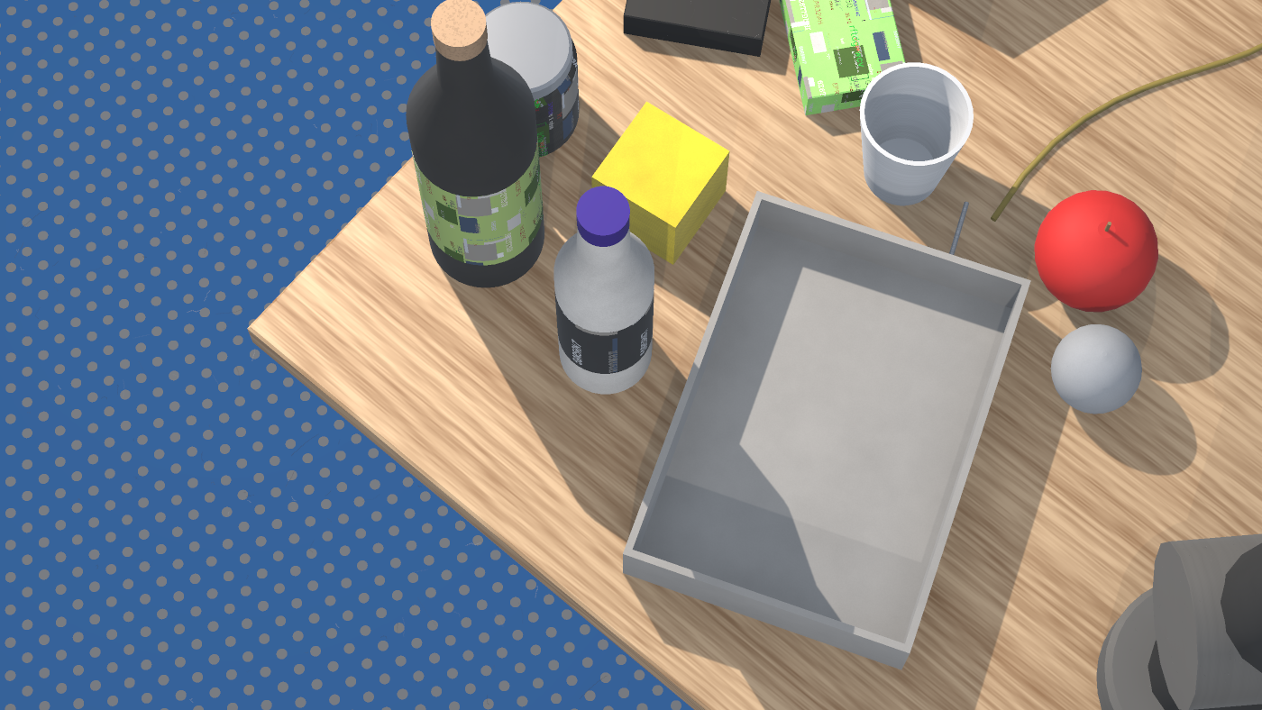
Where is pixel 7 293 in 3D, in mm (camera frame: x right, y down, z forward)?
(-631, -63, 2495)

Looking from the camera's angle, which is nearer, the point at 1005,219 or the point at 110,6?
the point at 1005,219

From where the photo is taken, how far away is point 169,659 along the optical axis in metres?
2.369

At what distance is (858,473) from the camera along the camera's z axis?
61.53 inches

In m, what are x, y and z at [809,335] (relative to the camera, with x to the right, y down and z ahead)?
(0.116, -0.013, 1.594)

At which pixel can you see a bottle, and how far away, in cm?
[604, 296], 143.8 cm

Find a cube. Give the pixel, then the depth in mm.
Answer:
[665,179], 1565 mm

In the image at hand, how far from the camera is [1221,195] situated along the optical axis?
163.2cm

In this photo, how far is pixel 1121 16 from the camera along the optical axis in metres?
1.676

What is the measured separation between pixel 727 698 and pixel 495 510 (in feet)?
0.619

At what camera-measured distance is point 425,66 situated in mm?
2582

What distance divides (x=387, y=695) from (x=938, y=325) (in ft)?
3.087

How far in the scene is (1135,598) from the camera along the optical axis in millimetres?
1539

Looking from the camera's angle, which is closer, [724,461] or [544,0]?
[724,461]

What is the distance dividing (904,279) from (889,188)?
6.0 centimetres

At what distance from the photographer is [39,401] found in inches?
96.70

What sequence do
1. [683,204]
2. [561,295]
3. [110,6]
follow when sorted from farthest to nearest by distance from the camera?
[110,6]
[683,204]
[561,295]

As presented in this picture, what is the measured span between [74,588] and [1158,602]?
1313mm

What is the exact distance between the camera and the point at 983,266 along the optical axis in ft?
5.133
